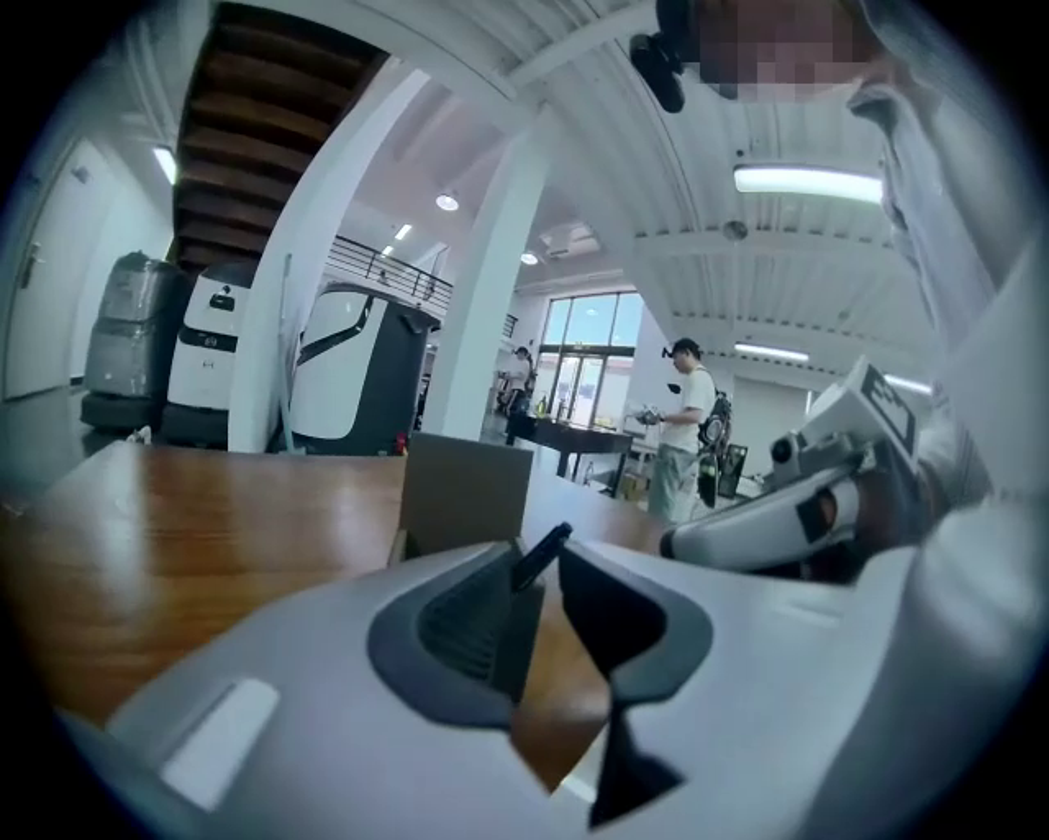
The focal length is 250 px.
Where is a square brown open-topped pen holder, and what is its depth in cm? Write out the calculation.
Location: (464, 489)
Opposite edges: (401, 498), (523, 517)
Size in pixels = sqrt((523 - 401)**2 + (517 - 498)**2) = 123 px
Physical size ~ 8.2 cm
Depth = focal length * physical size / size in pixels = 250 * 8.2 / 123 = 16.7 cm
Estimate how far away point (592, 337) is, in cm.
642.0
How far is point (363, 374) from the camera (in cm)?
109.3
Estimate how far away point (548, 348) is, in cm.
720.6
